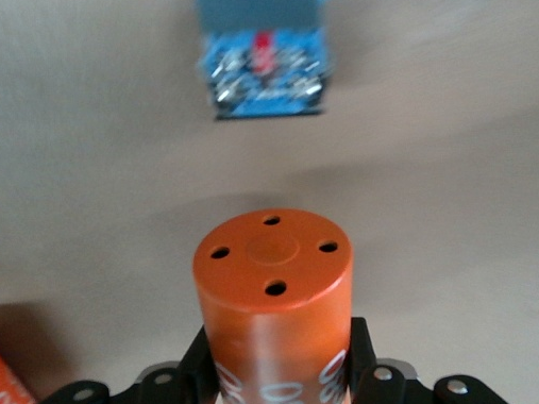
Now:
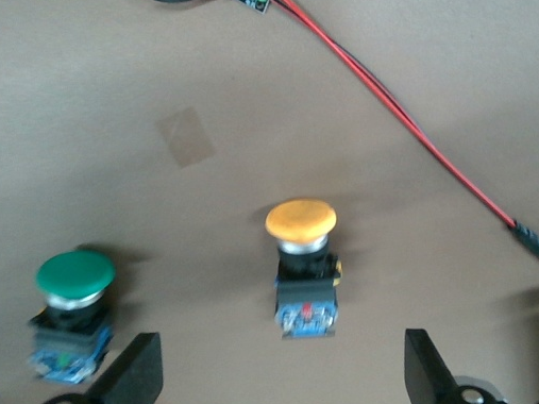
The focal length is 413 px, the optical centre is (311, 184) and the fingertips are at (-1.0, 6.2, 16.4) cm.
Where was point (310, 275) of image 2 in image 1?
out of view
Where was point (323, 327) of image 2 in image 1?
[300, 104]
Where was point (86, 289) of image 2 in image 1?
out of view
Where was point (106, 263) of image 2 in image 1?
out of view
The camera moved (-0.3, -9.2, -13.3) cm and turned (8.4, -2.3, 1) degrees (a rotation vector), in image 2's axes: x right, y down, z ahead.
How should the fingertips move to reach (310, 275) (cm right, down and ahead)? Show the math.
In image 1: out of view, so can't triangulate
Depth by eye ≈ 23.5 cm
Right of the camera = (x − centre x) × depth / focal length = (310 − 311) × 23.5 / 413 = -0.1 cm
Down from the camera = (y − centre y) × depth / focal length = (275 − 184) × 23.5 / 413 = 5.2 cm
From the fingertips = (right, down, depth) − fingertips = (-0.1, 5.2, 23.5) − (-1.0, 6.2, 16.4) = (0.9, -1.0, 7.1) cm
If I closed now, would that point be between the fingertips? no
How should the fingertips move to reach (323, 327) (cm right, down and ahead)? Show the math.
In image 1: (300, 104)
Lens distortion: small
Corrected for the turn = (300, 104) rotated by (-8.4, 2.3, -1) degrees = (316, 166)
Disparity in y = 166 − 327 = -161 px
Pixels from centre = 166 − 184 = -18 px
Depth = (focal length × move down − pixels from centre × move ahead) / disparity = (413 × (-9.2) − (-18) × (-13.3)) / (-161) = (-3799.6 − 239.4) / (-161) = -4039 / (-161) = 25.1 cm
Right of the camera = (x − centre x) × depth / focal length = (323 − 311) × 25.1 / 413 = 0.7 cm
Down from the camera = (y − centre y) × depth / focal length = (327 − 184) × 25.1 / 413 = 8.7 cm
From the fingertips = (right, down, depth) − fingertips = (0.7, 8.7, 25.1) − (-1.0, 6.2, 16.4) = (1.7, 2.5, 8.7) cm
If I closed now, would that point be between the fingertips? no
